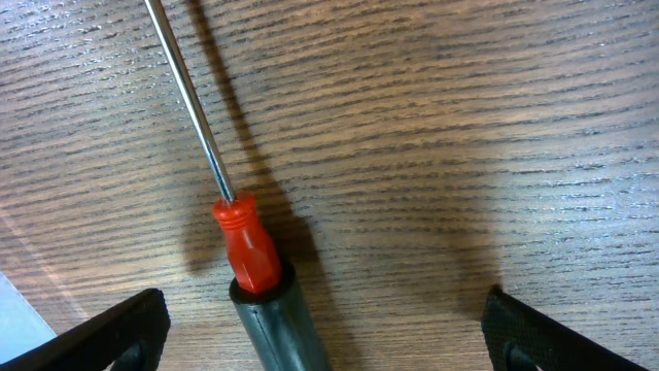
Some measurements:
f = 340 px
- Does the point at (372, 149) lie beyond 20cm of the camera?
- No
